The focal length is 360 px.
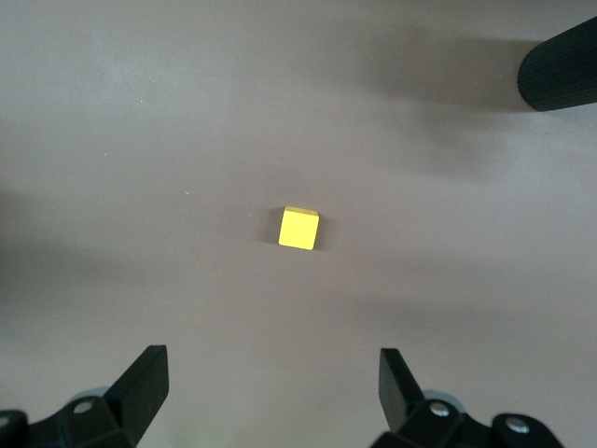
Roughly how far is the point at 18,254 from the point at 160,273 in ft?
0.737

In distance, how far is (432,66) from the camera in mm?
509

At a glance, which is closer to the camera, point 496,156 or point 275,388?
point 496,156

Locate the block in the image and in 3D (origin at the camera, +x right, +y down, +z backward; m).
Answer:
(298, 229), at (-0.003, 0.005, -0.502)

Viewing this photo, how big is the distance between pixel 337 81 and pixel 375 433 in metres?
0.584

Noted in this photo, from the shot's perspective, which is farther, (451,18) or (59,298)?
(59,298)

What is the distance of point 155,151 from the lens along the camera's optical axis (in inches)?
20.88

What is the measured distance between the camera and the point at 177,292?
0.573 metres

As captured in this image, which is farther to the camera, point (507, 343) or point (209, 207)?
point (507, 343)

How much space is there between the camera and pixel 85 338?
58.8 cm

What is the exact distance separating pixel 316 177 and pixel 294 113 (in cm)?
9.8

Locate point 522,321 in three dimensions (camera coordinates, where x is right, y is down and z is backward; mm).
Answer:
(363, 157, -585)

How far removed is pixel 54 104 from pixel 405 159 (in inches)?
20.34

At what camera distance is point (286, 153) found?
0.532 meters

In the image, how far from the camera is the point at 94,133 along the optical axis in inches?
20.65

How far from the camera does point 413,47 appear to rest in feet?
1.652

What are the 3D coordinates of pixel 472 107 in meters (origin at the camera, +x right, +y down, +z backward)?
(0.249, -0.171, -0.519)

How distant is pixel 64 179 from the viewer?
1.764 ft
